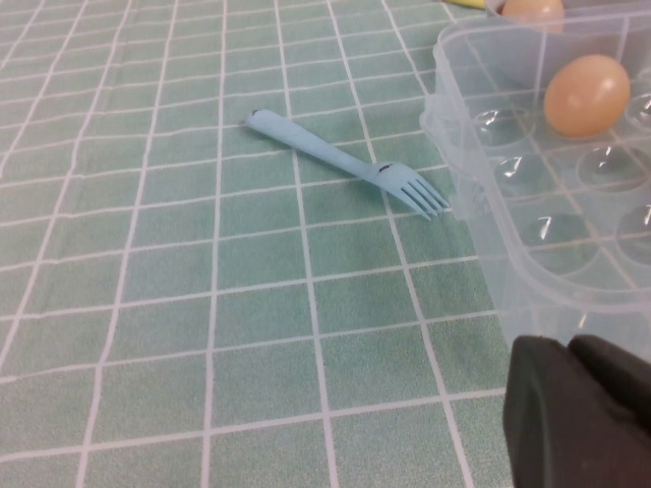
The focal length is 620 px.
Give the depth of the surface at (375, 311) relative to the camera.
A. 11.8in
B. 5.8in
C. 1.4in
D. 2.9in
A. 11.8in
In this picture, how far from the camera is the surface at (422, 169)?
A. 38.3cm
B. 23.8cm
A. 38.3cm
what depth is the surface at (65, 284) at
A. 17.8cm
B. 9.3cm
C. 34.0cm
C. 34.0cm
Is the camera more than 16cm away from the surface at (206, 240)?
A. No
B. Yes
B. Yes
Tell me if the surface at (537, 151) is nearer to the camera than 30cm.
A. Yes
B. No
B. No
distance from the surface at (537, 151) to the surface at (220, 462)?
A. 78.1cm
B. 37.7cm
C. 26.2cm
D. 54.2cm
C. 26.2cm
